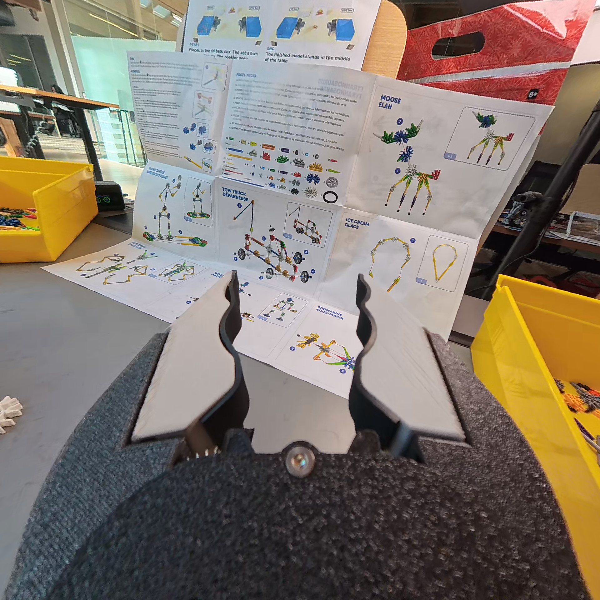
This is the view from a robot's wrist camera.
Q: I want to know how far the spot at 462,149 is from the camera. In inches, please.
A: 11.8 inches.
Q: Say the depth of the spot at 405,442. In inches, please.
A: 2.4 inches.
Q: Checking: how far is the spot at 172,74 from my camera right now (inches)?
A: 13.8 inches.
